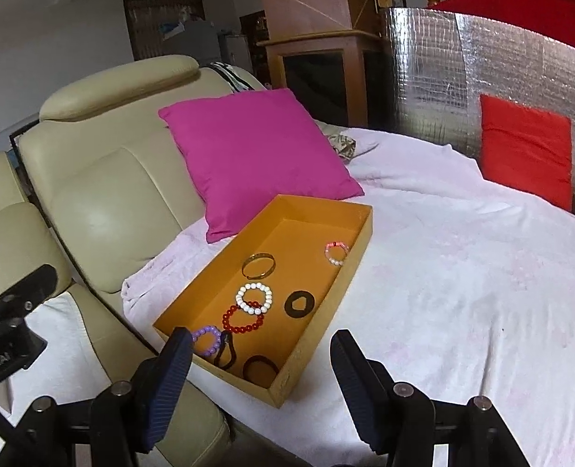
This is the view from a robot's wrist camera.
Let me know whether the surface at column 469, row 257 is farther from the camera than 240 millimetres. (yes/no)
yes
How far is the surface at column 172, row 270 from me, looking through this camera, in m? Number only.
0.547
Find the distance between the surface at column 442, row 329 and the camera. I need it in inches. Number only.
13.7
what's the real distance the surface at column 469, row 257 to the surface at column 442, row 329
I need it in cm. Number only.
19.0
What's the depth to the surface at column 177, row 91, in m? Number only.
0.786
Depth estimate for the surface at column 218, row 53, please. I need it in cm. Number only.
371.2
